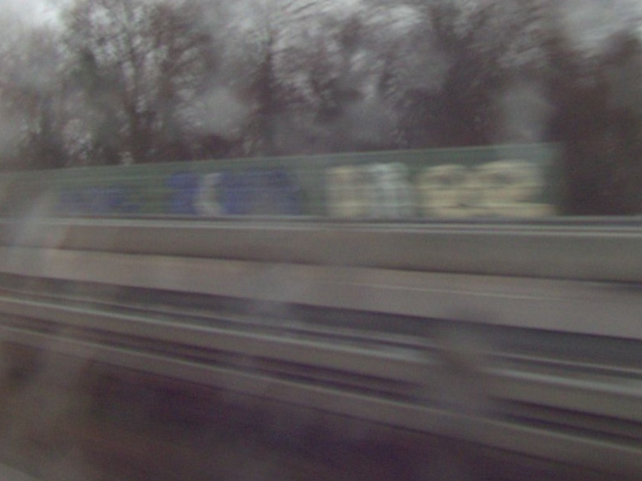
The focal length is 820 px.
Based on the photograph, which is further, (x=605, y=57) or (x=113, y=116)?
(x=113, y=116)

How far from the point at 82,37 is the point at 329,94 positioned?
787 inches

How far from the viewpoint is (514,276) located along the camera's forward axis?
325cm

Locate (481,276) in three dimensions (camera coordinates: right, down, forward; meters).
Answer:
(0.67, 0.14, 3.42)

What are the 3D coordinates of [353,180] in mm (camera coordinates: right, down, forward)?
(975, -1767, 24257)

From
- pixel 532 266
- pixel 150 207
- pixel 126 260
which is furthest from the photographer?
pixel 150 207

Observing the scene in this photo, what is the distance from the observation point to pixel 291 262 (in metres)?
4.22

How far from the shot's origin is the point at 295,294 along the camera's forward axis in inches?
419

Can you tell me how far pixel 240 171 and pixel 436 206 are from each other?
7.85m

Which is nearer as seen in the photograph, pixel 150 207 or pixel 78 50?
pixel 150 207

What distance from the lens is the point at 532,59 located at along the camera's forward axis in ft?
77.5

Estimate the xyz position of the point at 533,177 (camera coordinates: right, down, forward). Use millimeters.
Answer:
(5415, -1561, 20701)

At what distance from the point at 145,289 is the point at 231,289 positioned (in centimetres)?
121

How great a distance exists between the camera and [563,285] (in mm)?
3159

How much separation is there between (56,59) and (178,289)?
29.9 metres

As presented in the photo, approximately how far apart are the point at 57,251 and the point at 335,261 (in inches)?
92.4

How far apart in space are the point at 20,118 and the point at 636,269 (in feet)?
159

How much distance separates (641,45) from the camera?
90.2 feet

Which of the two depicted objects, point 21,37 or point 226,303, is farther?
point 21,37

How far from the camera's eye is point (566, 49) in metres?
23.6

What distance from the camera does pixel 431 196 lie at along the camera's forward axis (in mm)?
22496

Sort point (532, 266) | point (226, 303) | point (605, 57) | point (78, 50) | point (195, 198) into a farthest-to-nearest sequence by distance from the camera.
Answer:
point (78, 50) → point (195, 198) → point (605, 57) → point (226, 303) → point (532, 266)

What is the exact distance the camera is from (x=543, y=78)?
925 inches
